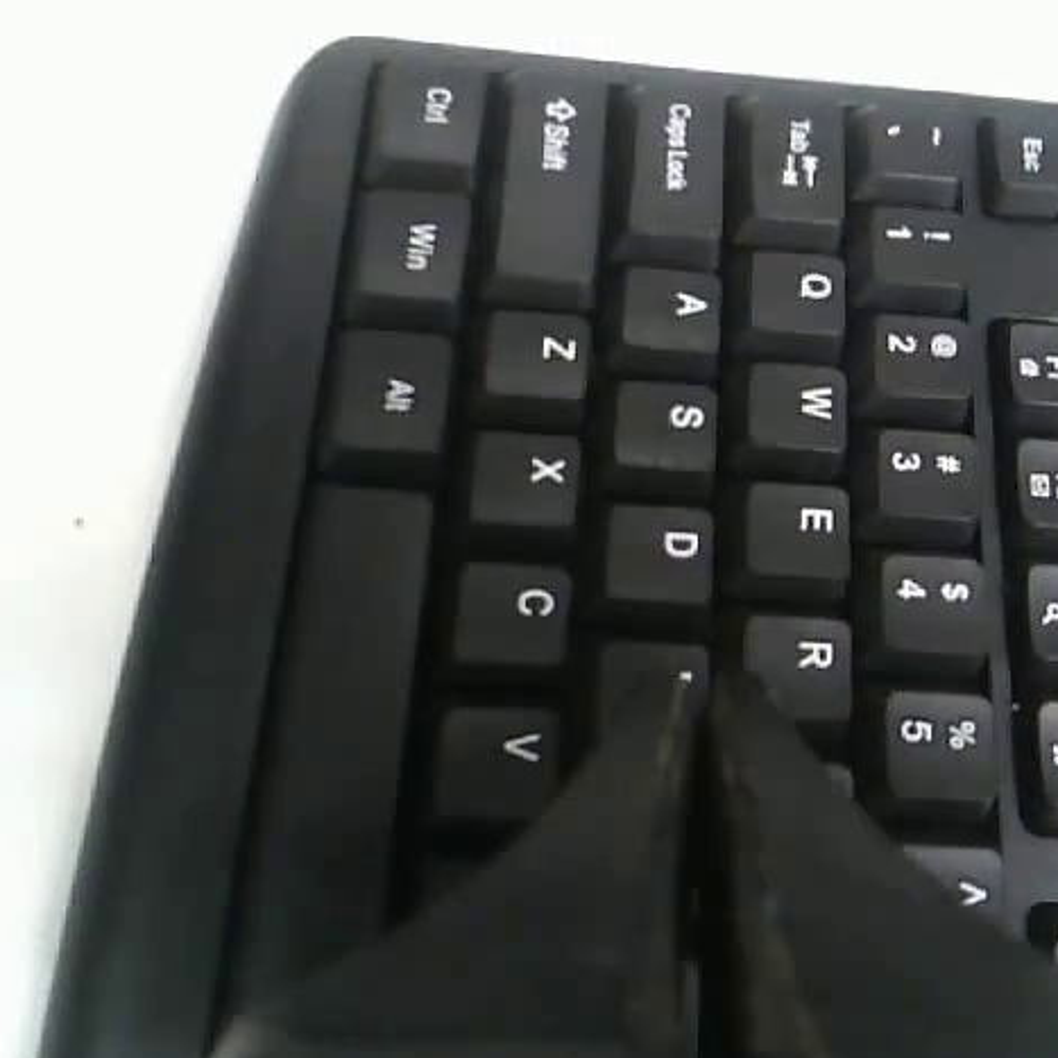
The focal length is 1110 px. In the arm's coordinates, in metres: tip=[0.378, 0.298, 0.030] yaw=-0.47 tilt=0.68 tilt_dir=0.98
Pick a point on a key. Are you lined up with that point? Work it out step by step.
Key: pixel (411, 236)
Going straight down, the gripper lands at: (675, 819)
Error right in the image ≈ -0.040 m
Error up in the image ≈ 0.082 m
Image right, in the arm's axes = (cos(yaw), sin(yaw)) = (cos(-0.47), sin(-0.47)) = (0.892, -0.453)
Image up, in the arm's axes = (-sin(yaw), cos(yaw)) = (0.453, 0.892)
Move = error right · image right + error up · image up = -0.040 · (0.892, -0.453) + 0.082 · (0.453, 0.892) = (0.001, 0.091) m
Target = tip + move = (0.378, 0.298) + (0.001, 0.091) = (0.379, 0.389) m
Length of the move = √(0.001² + 0.091²) = 0.091 m
Lined up (within 0.02 m)? 0.091 ≥ 0.02, so no
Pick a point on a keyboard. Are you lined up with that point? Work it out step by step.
Keyboard: pixel (619, 372)
Going straight down, the gripper lands at: (675, 819)
Error right in the image ≈ -0.009 m
Error up in the image ≈ 0.062 m
Image right, in the arm's axes = (cos(yaw), sin(yaw)) = (cos(-0.47), sin(-0.47)) = (0.892, -0.453)
Image up, in the arm's axes = (-sin(yaw), cos(yaw)) = (0.453, 0.892)
Move = error right · image right + error up · image up = -0.009 · (0.892, -0.453) + 0.062 · (0.453, 0.892) = (0.020, 0.059) m
Target = tip + move = (0.378, 0.298) + (0.020, 0.059) = (0.398, 0.357) m
Length of the move = √(0.020² + 0.059²) = 0.062 m
Lined up (within 0.02 m)? 0.062 ≥ 0.02, so no
